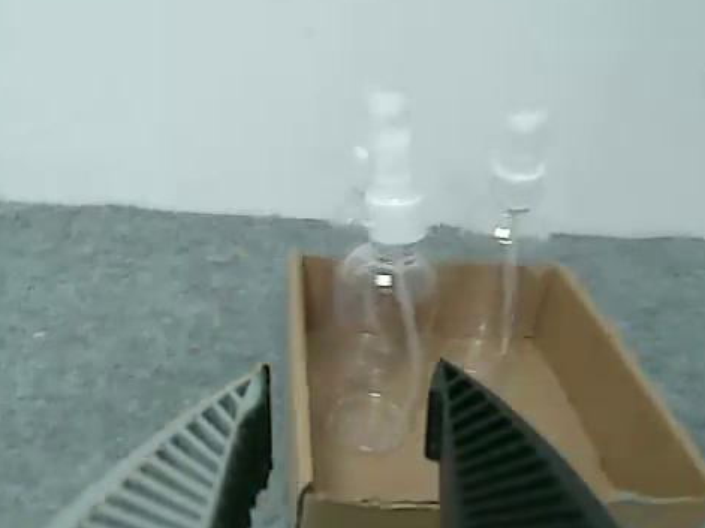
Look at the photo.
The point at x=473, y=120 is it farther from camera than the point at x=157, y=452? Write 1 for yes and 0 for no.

1

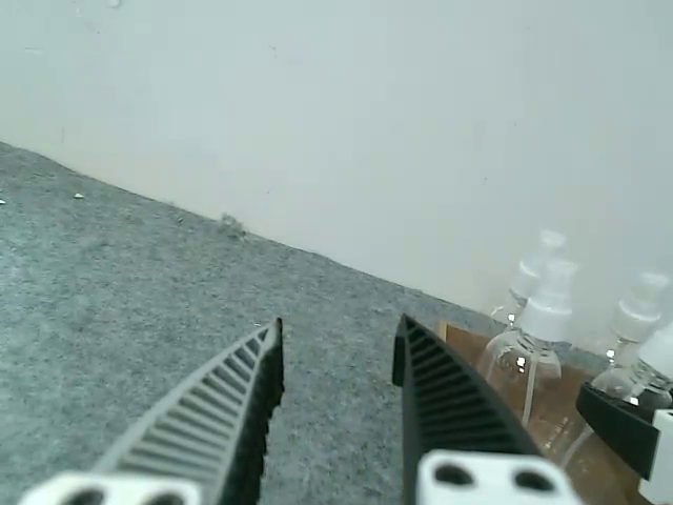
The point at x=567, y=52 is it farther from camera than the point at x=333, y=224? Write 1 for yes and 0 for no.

0

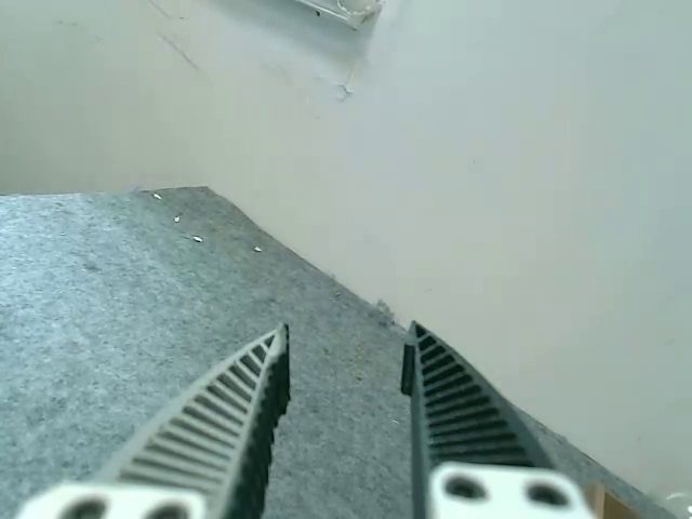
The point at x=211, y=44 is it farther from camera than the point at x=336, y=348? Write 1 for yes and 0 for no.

1

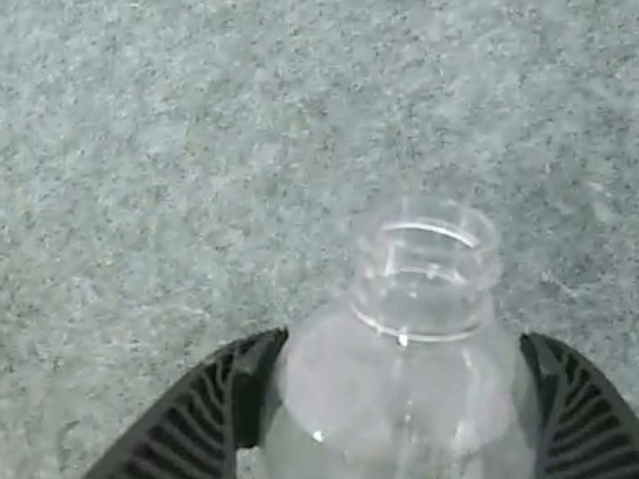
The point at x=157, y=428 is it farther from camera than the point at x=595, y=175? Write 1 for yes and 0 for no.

0

